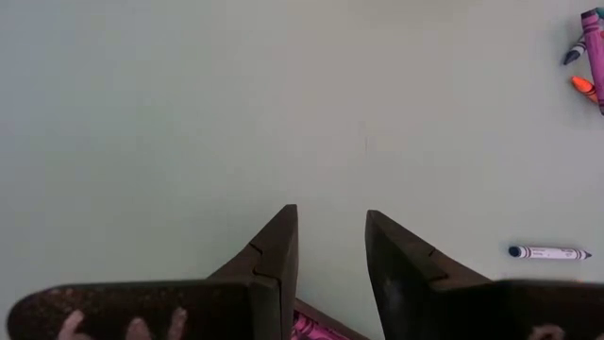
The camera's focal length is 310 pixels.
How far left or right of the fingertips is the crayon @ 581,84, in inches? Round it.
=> 9 in to the right
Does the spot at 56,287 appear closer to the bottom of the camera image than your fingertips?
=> yes
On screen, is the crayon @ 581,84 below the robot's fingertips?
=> no
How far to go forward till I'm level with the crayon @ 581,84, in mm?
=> 168 mm
